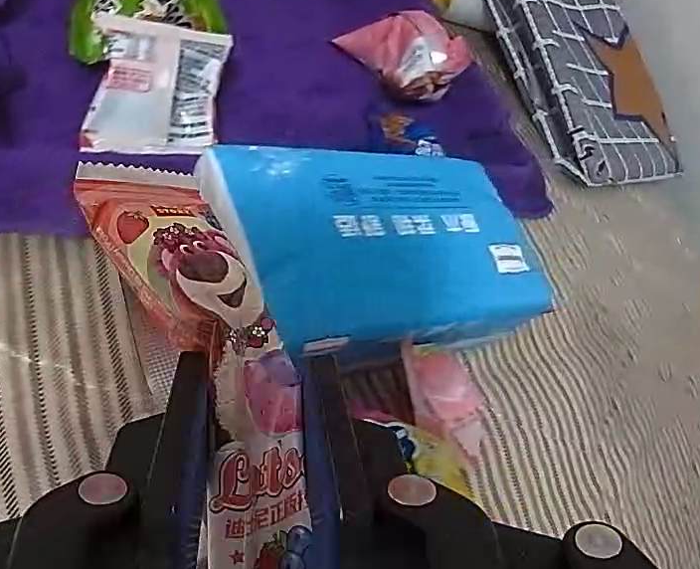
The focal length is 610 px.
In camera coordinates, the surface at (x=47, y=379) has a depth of 20 centimetres.
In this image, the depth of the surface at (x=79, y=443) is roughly 20 centimetres.
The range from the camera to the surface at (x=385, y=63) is 38 centimetres.
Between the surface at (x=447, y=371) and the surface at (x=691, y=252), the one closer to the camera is the surface at (x=447, y=371).
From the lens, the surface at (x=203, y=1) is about 29 centimetres away.
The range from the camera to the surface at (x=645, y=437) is 37 centimetres.
